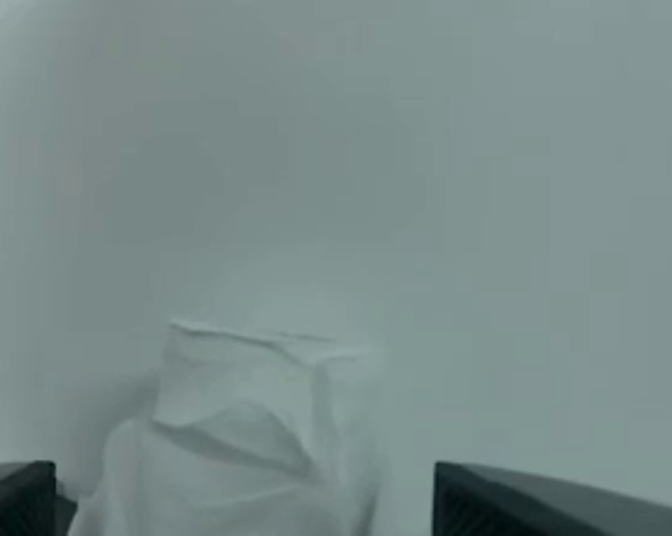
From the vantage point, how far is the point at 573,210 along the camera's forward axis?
0.452ft

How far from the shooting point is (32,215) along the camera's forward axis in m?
0.147

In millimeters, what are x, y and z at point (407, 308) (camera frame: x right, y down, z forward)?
(26, 14, 134)

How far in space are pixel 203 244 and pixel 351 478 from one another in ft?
0.346

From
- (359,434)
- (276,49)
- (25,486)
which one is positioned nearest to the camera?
(25,486)

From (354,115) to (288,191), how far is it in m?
0.041

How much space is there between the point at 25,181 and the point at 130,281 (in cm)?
9.6

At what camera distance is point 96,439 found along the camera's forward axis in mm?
127

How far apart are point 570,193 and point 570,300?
4.1cm

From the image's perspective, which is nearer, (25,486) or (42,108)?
(25,486)

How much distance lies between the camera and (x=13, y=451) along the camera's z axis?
4.94 inches

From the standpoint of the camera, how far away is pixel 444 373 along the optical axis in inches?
5.09

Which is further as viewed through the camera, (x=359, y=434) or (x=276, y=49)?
(x=276, y=49)

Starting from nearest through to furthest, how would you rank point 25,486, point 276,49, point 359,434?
point 25,486 → point 359,434 → point 276,49

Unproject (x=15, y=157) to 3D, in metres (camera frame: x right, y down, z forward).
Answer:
(-0.176, -0.068, 0.154)

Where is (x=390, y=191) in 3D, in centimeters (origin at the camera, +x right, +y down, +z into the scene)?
(2.1, -2.9, 14.1)

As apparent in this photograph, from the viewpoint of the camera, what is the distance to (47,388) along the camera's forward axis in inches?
5.16

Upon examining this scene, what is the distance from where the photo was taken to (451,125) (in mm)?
145

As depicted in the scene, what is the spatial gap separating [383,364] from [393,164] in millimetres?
75

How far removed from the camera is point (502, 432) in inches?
4.93

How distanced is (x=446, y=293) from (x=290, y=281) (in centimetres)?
5.6

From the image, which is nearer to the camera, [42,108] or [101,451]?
[101,451]

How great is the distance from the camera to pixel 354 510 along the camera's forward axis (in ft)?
0.388
